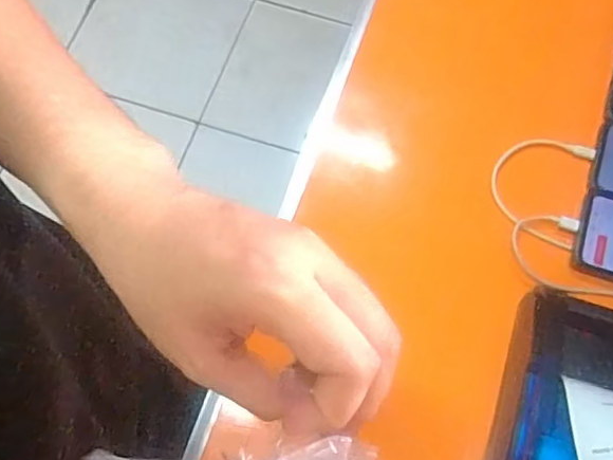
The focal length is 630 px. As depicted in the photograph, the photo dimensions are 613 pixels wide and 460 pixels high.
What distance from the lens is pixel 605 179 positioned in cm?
54.8

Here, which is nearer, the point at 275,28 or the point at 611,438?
the point at 611,438

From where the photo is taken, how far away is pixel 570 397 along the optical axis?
1.330ft

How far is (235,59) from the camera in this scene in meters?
1.650

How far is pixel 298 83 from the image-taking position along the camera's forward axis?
1.615 meters

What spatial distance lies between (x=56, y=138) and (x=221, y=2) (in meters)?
1.517

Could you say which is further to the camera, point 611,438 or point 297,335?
point 611,438

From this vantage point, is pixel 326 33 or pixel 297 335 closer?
pixel 297 335

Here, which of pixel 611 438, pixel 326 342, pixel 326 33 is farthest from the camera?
pixel 326 33

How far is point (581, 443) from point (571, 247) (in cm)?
20.2

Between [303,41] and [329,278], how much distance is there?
1476 mm

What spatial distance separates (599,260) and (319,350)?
0.400m

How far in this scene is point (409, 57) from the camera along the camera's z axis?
51.66 inches

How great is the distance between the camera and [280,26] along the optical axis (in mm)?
1638

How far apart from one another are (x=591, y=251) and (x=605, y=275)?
0.078 feet

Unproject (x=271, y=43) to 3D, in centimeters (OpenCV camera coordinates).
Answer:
(-8.7, -47.3, 164.0)

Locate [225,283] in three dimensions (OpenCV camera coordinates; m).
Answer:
(-0.028, 0.019, 0.223)

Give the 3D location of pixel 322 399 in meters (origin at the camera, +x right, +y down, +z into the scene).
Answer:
(0.006, 0.058, 0.213)

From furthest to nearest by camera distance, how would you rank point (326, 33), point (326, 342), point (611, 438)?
point (326, 33), point (611, 438), point (326, 342)

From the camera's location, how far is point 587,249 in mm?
528

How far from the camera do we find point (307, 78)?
1.610m

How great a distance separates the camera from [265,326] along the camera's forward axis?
220mm

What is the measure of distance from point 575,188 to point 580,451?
0.254m
